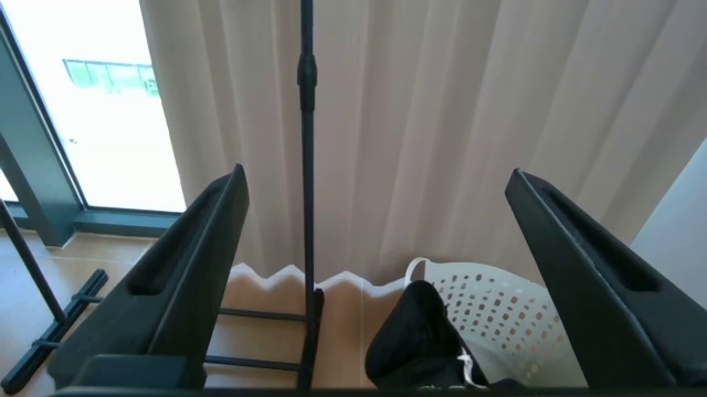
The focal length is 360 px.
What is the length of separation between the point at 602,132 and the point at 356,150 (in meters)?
0.655

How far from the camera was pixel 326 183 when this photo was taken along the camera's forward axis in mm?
1040

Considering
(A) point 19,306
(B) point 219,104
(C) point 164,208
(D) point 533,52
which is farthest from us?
(C) point 164,208

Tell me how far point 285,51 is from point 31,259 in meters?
0.868

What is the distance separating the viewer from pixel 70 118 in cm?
124.6

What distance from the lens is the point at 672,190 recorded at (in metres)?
1.013

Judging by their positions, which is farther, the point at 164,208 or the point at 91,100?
the point at 164,208

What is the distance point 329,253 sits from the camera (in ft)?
4.027

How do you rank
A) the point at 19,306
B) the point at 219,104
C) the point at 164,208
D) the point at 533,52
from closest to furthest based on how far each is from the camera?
1. the point at 533,52
2. the point at 219,104
3. the point at 19,306
4. the point at 164,208

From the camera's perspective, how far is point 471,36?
817mm

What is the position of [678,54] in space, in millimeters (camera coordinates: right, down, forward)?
(743, -331, 816)

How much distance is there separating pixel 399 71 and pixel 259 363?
34.96 inches

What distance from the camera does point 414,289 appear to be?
0.797 metres

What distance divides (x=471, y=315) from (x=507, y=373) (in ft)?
0.612

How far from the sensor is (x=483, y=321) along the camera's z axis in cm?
106.0

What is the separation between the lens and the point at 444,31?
2.667ft

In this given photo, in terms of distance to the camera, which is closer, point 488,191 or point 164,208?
point 488,191

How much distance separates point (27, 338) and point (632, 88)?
1.796m

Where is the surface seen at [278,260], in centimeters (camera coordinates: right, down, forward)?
(-26.1, 21.7, 127.2)

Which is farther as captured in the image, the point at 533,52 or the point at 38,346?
the point at 38,346

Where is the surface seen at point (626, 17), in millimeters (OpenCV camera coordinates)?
(592, -395, 772)

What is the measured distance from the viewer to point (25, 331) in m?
1.076

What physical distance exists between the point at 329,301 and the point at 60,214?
42.52 inches
